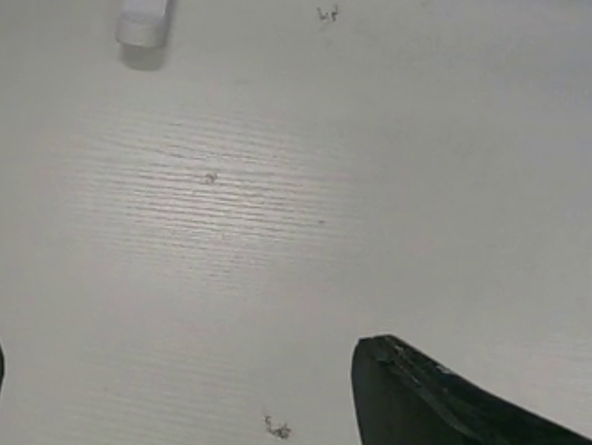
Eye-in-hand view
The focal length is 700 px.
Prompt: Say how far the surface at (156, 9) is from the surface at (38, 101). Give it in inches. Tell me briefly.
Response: approx 3.9 inches

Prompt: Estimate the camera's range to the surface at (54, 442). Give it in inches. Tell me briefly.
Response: Around 15.9 inches.

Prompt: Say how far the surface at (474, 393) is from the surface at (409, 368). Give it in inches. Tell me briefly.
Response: About 0.5 inches apart.

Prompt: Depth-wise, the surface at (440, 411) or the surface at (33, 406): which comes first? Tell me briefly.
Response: It's the surface at (440, 411).

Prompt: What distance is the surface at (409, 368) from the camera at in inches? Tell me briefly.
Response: Looks like 4.7 inches.

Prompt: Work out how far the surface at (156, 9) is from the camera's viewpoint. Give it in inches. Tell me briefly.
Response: 17.9 inches, roughly.

